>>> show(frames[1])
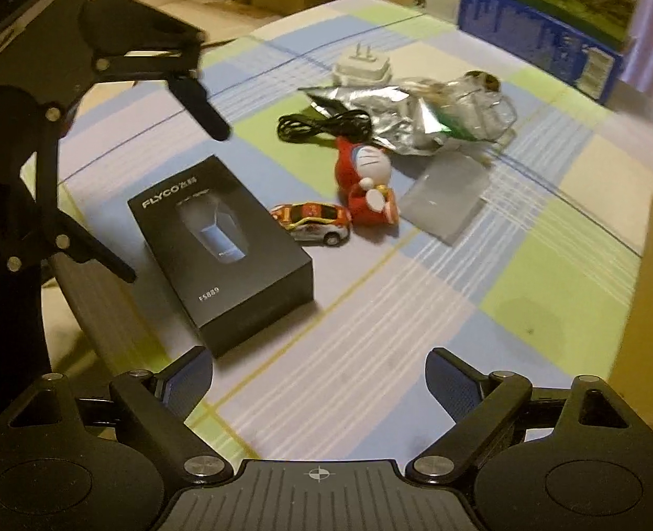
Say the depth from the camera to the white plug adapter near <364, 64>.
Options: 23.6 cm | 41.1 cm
41.1 cm
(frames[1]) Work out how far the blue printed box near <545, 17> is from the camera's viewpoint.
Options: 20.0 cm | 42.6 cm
42.6 cm
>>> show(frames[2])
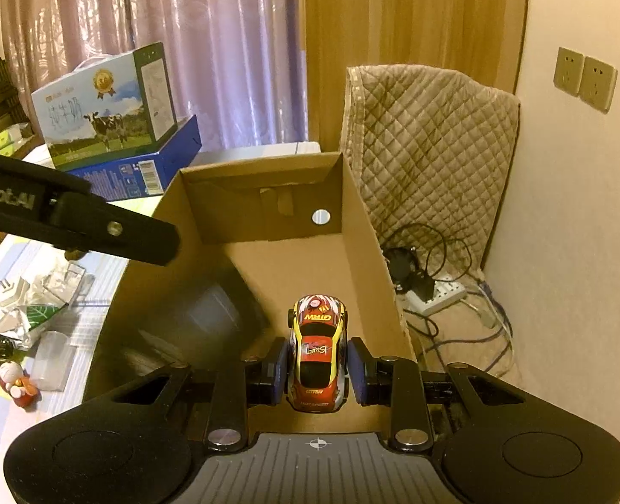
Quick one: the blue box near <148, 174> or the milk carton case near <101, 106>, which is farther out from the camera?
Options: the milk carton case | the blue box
the blue box
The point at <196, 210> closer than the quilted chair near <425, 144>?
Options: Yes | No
Yes
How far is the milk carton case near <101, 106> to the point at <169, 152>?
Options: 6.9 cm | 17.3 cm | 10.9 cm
17.3 cm
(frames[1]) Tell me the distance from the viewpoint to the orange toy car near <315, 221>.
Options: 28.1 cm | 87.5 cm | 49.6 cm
28.1 cm
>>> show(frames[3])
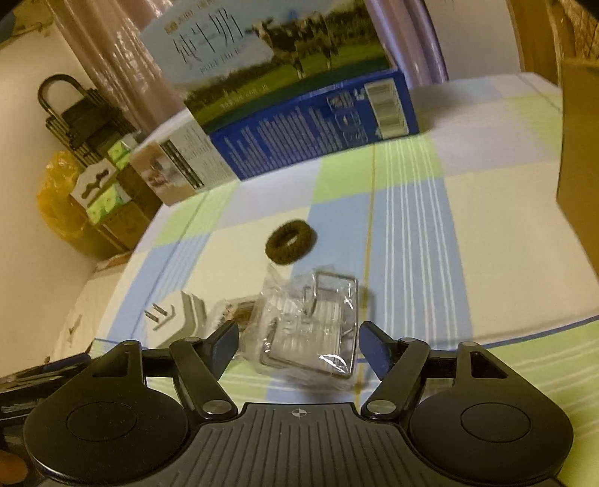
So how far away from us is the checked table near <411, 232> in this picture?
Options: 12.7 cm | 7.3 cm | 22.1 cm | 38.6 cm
22.1 cm
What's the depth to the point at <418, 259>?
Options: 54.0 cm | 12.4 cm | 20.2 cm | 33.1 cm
20.2 cm
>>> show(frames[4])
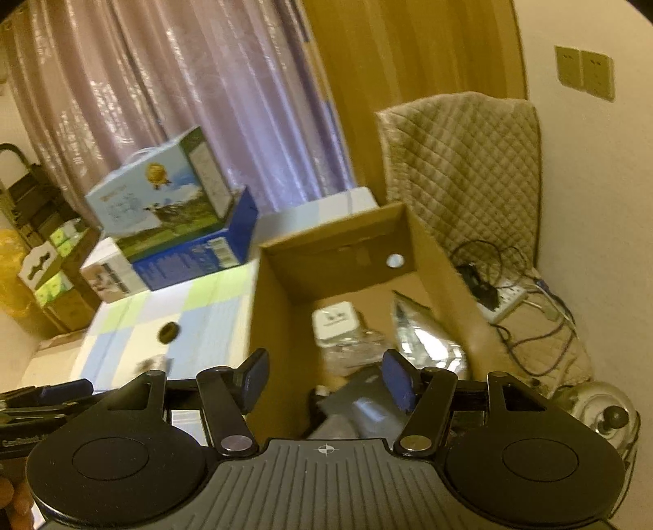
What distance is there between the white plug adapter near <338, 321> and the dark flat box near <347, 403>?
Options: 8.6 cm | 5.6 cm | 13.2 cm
13.2 cm
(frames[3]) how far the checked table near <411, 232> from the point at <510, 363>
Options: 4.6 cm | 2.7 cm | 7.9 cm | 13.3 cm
13.3 cm
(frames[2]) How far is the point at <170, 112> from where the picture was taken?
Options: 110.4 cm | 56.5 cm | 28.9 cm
56.5 cm
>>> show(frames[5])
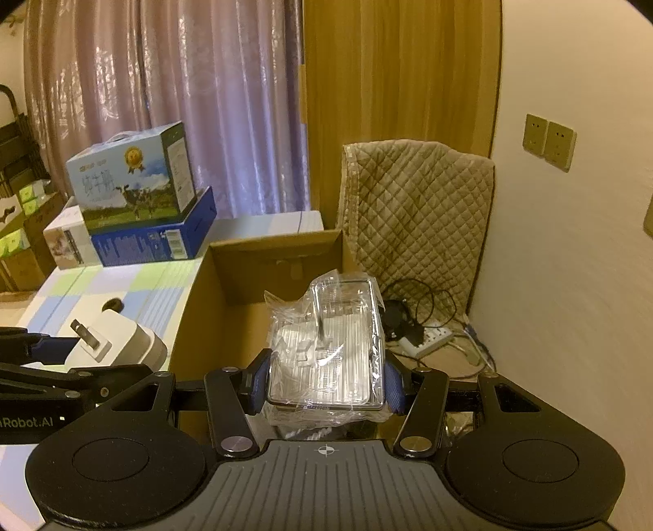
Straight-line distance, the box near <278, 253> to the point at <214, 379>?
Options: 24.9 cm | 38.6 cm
38.6 cm
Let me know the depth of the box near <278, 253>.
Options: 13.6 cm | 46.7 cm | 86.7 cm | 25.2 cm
46.7 cm
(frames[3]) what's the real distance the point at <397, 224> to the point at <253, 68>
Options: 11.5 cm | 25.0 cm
25.0 cm
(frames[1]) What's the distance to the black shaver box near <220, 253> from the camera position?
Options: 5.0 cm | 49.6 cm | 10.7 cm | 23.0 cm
23.0 cm
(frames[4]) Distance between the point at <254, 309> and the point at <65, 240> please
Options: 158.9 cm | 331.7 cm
158.9 cm
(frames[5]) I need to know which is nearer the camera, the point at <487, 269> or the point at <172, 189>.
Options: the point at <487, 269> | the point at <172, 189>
the point at <172, 189>
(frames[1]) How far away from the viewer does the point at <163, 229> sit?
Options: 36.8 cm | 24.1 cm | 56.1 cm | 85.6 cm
24.1 cm
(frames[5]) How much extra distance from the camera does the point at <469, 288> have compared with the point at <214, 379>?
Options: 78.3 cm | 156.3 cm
78.3 cm
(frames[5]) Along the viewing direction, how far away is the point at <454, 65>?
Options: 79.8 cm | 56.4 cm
56.4 cm
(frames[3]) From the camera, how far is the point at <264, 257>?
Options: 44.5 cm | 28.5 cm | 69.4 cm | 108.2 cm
28.5 cm
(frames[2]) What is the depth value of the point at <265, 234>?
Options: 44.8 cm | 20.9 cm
44.8 cm
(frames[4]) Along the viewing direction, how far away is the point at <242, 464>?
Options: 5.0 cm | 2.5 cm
5.0 cm
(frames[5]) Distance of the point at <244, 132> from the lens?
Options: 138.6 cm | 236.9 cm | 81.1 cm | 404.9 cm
138.6 cm
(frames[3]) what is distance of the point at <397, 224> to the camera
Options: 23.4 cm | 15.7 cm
23.4 cm
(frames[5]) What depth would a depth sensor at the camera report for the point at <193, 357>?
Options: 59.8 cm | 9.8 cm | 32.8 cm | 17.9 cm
32.8 cm
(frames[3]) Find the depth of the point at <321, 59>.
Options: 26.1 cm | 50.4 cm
26.1 cm
